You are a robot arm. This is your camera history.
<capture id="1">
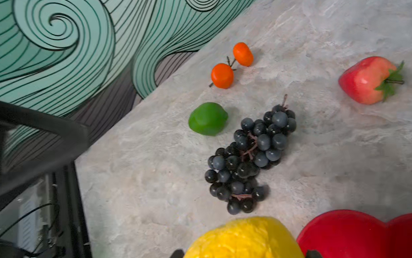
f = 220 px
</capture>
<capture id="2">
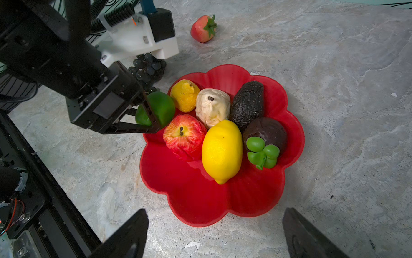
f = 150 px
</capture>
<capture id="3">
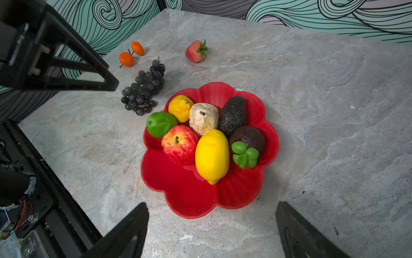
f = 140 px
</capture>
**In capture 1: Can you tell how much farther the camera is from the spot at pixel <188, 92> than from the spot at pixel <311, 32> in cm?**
7.8cm

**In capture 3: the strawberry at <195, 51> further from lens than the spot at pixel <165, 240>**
yes

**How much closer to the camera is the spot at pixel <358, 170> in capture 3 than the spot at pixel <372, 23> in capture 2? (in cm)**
9.2cm

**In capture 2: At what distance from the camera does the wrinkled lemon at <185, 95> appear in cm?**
27.1cm

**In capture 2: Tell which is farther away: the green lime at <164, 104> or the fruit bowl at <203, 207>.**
the green lime

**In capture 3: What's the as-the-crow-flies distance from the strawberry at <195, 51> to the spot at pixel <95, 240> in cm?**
46.7cm

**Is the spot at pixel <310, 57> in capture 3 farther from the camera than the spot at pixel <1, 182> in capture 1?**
yes

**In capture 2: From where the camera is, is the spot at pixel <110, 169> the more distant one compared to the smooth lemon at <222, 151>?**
yes

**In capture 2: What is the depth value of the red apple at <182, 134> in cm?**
23.2cm

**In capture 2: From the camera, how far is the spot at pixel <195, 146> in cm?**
23.3cm

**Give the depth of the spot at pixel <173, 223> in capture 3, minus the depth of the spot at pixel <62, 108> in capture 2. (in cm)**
-17.1cm

